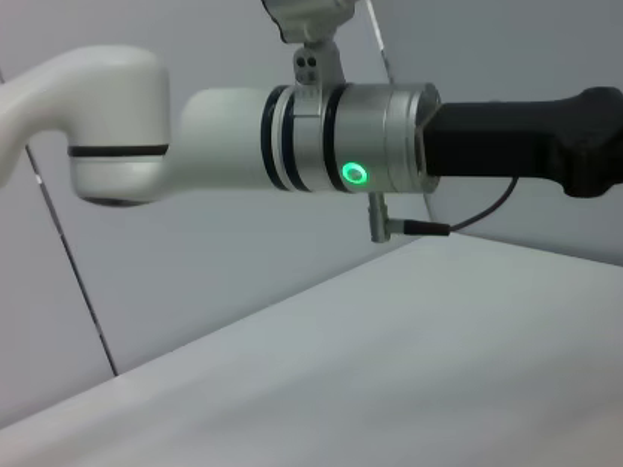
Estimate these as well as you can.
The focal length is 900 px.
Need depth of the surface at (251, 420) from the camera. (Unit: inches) 29.7in.
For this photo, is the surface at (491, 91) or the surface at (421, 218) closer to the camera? The surface at (491, 91).
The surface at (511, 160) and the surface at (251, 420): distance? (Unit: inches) 15.1in.
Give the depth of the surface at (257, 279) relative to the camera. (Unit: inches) 40.1in.
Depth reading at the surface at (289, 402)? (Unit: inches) 30.0in.
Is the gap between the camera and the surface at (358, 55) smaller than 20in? No.
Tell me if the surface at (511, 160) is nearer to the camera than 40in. Yes.
